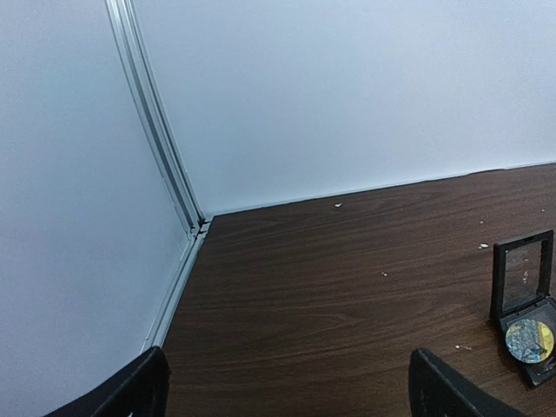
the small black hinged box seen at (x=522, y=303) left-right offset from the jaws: right by 21.0 centimetres
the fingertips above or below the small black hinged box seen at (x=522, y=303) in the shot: below
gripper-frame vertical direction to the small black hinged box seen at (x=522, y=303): down
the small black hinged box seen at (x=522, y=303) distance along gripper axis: 8.3 centimetres
